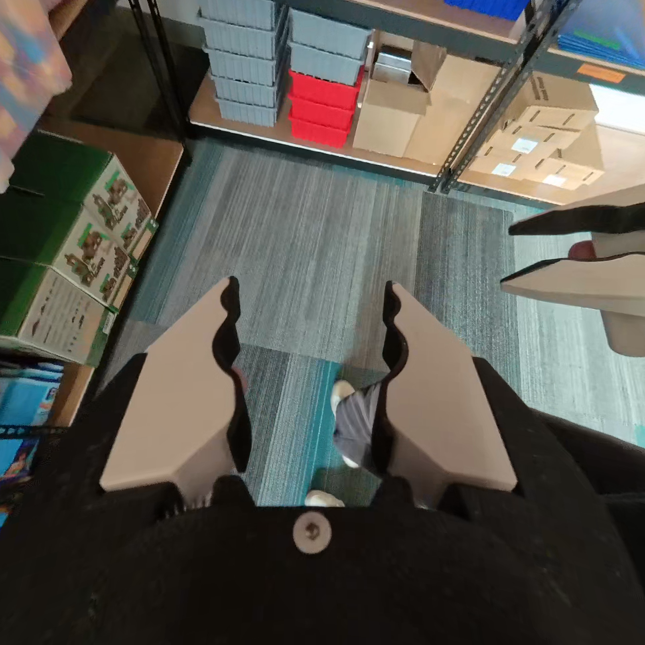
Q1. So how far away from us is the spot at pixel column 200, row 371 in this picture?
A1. Around 8.5 cm

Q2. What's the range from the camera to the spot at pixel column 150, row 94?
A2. Around 154.3 cm

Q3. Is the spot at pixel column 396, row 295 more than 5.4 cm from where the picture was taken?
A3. Yes

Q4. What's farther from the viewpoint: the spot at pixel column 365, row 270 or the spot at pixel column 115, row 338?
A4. The spot at pixel column 365, row 270

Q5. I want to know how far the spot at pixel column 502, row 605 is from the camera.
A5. Around 4.5 cm

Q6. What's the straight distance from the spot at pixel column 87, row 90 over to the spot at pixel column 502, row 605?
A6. Around 219.7 cm

